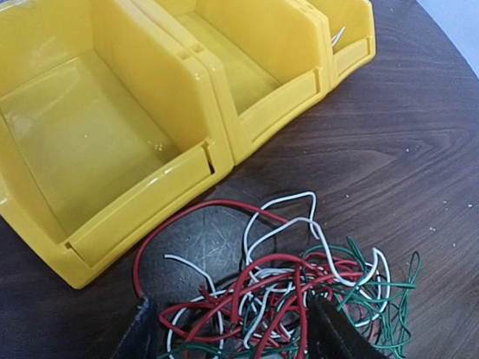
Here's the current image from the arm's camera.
**L/R offset to the yellow bin near column 97, row 129 from the tips?
A. left 4.0 in
B. right 4.0 in**
A. left 4.0 in

**How far ahead, along the approach direction, is the yellow bin near column 97, row 129 from the gripper fingers?
A. 0.5 in
B. 5.0 in
C. 1.1 in
D. 2.4 in**
B. 5.0 in

**Compute the up-down displacement of the yellow bin near column 97, row 129 from the gripper's pointing axis in the end effector's frame.
A. up 1.0 in
B. down 1.0 in**
A. up 1.0 in

